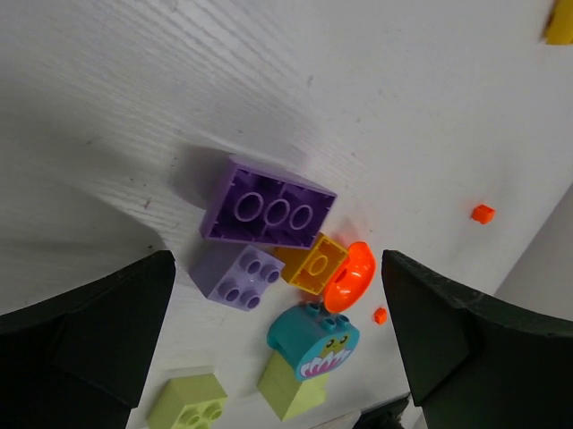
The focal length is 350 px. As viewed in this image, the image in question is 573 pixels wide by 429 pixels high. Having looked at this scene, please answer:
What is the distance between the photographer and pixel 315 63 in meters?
0.15

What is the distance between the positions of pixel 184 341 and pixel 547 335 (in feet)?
0.56

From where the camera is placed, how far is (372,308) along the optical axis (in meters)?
0.32

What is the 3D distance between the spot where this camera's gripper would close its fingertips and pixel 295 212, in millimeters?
22

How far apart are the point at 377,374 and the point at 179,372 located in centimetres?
31.9

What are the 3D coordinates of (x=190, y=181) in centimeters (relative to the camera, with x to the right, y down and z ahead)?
(-4.0, -1.5, 14.3)

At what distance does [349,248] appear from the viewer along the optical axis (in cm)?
22.3

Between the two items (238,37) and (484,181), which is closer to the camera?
(238,37)

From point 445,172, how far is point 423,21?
0.13 metres

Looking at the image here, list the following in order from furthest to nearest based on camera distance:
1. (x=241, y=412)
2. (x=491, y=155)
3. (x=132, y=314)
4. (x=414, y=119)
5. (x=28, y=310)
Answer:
(x=491, y=155), (x=241, y=412), (x=414, y=119), (x=132, y=314), (x=28, y=310)

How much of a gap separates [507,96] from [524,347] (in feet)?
0.97

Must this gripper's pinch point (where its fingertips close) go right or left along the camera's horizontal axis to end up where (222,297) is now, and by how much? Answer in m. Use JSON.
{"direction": "left", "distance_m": 0.024}

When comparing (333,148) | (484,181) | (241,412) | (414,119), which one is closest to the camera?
(333,148)

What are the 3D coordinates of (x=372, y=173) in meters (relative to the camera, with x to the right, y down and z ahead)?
(0.053, -0.029, 0.221)

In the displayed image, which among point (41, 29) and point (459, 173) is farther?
point (459, 173)

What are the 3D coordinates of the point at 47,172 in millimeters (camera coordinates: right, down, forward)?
(-76, -15, 109)

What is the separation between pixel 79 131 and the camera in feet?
0.36

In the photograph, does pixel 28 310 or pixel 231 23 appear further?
pixel 231 23

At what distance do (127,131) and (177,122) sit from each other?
0.02 meters

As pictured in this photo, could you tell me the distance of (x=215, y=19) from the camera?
11.8 cm

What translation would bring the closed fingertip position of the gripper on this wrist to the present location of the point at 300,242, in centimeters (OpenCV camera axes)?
(1.1, -0.5, 2.1)

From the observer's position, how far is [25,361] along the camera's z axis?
6.7cm

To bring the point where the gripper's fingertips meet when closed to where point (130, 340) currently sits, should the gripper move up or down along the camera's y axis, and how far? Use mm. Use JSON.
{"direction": "down", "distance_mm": 22}

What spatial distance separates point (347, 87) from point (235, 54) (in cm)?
6.5

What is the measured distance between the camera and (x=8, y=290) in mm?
119

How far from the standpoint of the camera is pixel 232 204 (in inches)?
5.35

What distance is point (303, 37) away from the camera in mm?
143
